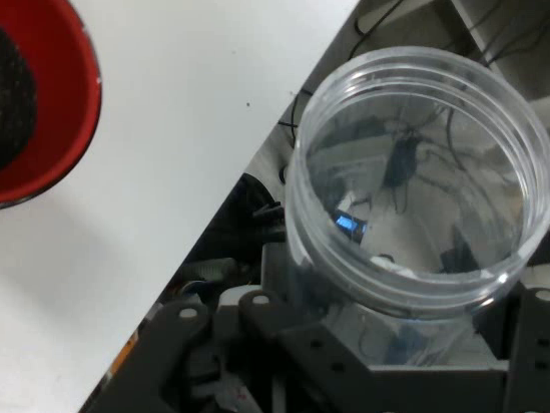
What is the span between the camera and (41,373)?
38.2cm

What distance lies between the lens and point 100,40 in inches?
17.07

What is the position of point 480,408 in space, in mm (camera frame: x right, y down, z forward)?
(36, 36, 107)

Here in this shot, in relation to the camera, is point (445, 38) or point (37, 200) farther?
point (445, 38)

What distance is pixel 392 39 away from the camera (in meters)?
1.467

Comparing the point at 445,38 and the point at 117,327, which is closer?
the point at 117,327

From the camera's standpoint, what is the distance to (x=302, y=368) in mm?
110

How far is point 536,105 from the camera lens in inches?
31.77

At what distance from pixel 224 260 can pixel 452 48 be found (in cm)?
105.8

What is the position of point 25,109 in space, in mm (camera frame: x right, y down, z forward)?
(-152, -59, 374)

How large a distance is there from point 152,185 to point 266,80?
14.9 cm

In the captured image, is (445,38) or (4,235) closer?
(4,235)

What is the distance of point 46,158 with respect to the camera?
1.172 feet

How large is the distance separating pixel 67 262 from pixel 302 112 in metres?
0.915

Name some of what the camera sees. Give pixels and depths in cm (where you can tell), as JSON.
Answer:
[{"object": "jar", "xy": [419, 181]}, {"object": "bowl", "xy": [68, 82], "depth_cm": 36.9}]

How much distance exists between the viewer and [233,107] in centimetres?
49.9

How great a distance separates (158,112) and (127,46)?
0.171 ft

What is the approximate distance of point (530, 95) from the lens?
143.1cm
